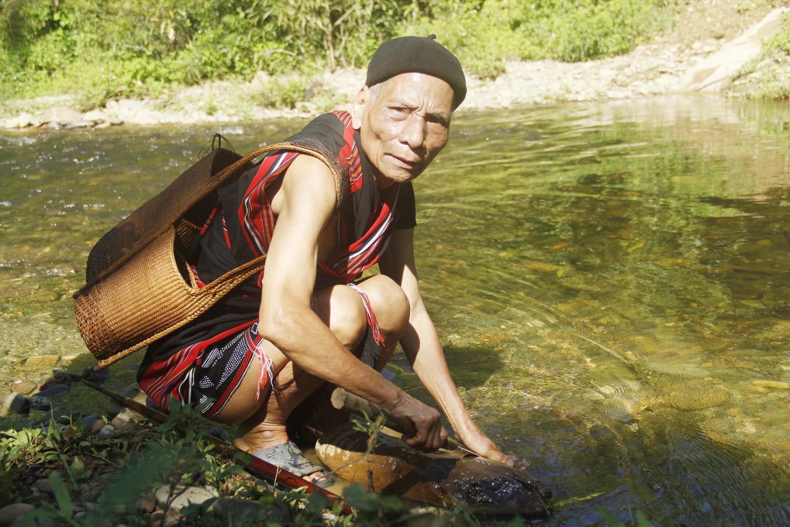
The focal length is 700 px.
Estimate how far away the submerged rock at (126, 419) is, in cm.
243.4
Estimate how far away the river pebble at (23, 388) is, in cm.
277.0
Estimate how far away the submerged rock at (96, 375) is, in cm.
293.6
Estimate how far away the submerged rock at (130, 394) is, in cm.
271.1
